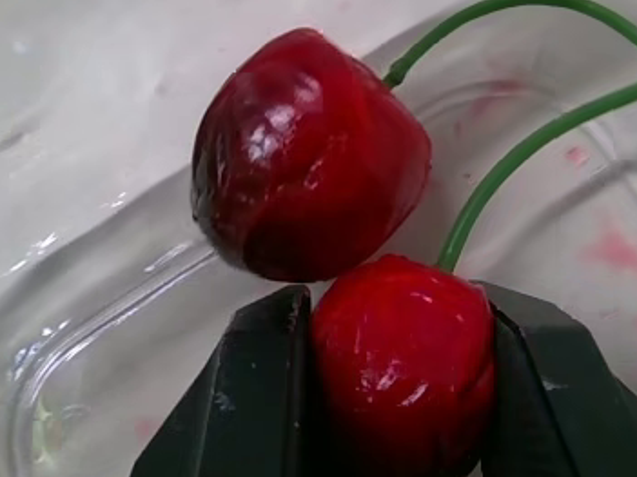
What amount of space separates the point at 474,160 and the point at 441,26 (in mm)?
21

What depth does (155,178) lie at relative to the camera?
0.363 feet

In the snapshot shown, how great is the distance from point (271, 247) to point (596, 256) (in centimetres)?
4.9

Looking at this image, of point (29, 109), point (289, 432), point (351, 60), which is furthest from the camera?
point (29, 109)

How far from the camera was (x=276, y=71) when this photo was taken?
84 mm

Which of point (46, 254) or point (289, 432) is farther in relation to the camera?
point (46, 254)

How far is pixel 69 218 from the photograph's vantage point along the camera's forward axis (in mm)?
111

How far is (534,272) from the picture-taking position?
104 millimetres

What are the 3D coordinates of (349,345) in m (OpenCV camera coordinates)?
(0.003, 0.012, 0.079)

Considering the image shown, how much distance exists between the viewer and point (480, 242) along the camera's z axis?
0.11 meters

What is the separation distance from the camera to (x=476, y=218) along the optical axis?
0.11 metres

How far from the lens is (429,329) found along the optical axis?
0.256 ft

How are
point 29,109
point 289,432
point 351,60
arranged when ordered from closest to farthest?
point 289,432 → point 351,60 → point 29,109

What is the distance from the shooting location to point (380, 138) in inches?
3.33

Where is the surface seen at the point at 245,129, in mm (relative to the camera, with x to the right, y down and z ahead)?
(-8, -13, 83)

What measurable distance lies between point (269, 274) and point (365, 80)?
27 millimetres

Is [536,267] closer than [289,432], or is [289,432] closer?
[289,432]

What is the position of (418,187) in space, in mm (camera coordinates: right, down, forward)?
(13, -7, 92)

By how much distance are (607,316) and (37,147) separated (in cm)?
9.0

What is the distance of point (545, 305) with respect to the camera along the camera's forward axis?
0.09 m

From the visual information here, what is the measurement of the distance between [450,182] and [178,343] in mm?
48

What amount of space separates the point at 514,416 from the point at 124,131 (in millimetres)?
72

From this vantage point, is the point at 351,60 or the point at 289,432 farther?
the point at 351,60
